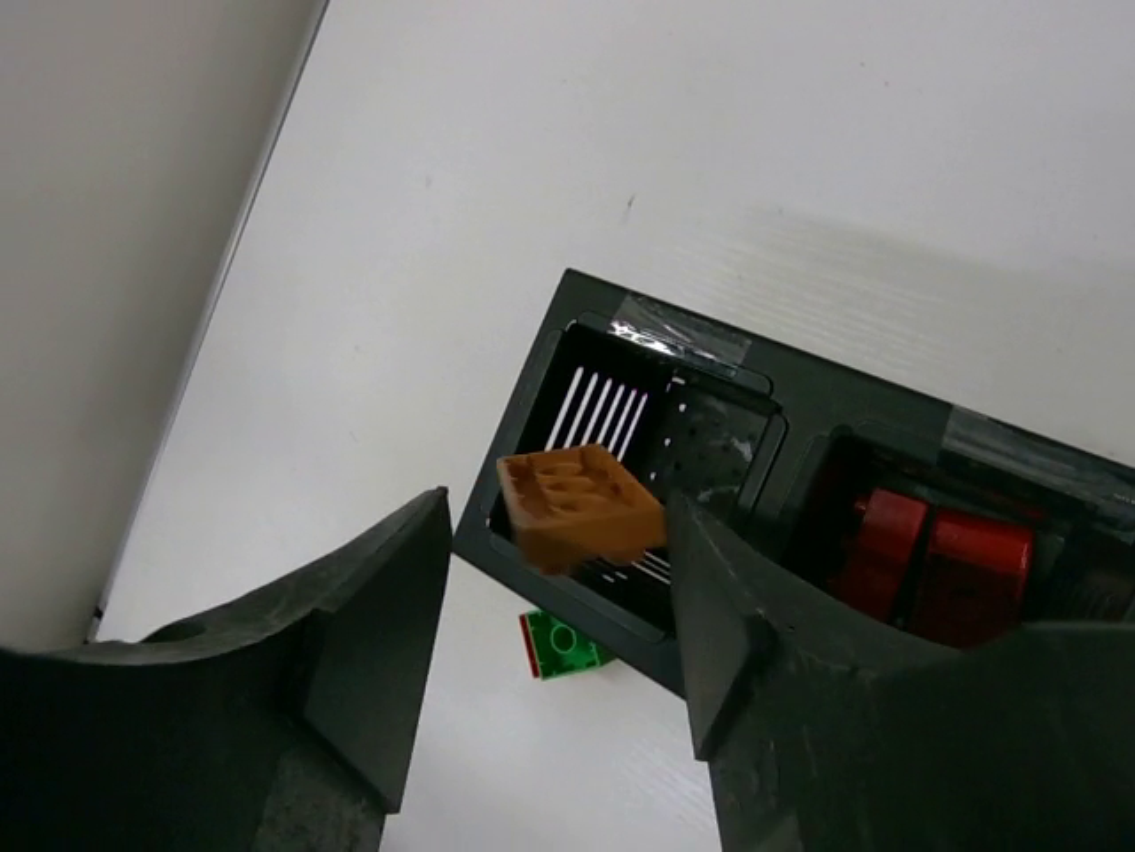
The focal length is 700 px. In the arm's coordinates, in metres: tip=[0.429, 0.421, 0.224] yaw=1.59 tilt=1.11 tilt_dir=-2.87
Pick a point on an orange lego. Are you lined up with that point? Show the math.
Orange lego: at (577, 506)
Going straight down, the gripper lands at: (556, 510)
Offset right in the picture ≈ 0.002 m
Offset up in the picture ≈ 0.001 m
Picture right, in the arm's axes = (cos(yaw), sin(yaw)) = (cos(1.59), sin(1.59)) = (-0.019, 1.000)
Picture up, in the arm's axes = (-sin(yaw), cos(yaw)) = (-1.000, -0.019)
Move = offset right × picture right + offset up × picture up = 0.002 × (-0.019, 1.000) + 0.001 × (-1.000, -0.019) = (-0.001, 0.002) m
New position = tip + move = (0.429, 0.421) + (-0.001, 0.002) = (0.428, 0.423) m
Length of the move = √((-0.001)² + 0.002²) = 0.002 m
Lined up (within 0.02 m)? 0.002 < 0.02, so yes
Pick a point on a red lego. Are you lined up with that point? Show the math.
Red lego: at (979, 558)
Going straight down, the gripper lands at: (556, 510)
Offset right in the picture ≈ 0.084 m
Offset up in the picture ≈ -0.012 m
Picture right, in the arm's axes = (cos(yaw), sin(yaw)) = (cos(1.59), sin(1.59)) = (-0.019, 1.000)
Picture up, in the arm's axes = (-sin(yaw), cos(yaw)) = (-1.000, -0.019)
Move = offset right × picture right + offset up × picture up = 0.084 × (-0.019, 1.000) + (-0.012) × (-1.000, -0.019) = (0.010, 0.084) m
New position = tip + move = (0.429, 0.421) + (0.010, 0.084) = (0.439, 0.505) m
Length of the move = √(0.010² + 0.084²) = 0.085 m
Lined up (within 0.02 m)? 0.085 ≥ 0.02, so no
